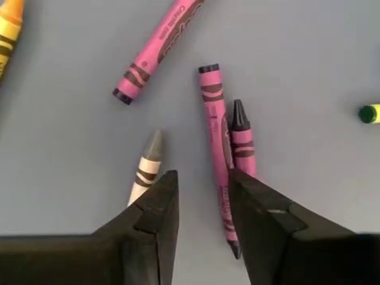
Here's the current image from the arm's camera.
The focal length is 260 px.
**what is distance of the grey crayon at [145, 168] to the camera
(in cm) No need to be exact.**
11 cm

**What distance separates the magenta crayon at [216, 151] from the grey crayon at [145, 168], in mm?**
31 mm

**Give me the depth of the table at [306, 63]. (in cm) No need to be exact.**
11 cm

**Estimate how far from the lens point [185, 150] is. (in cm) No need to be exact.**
11 cm

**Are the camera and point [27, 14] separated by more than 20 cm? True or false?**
false

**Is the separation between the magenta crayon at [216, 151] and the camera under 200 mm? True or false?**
true

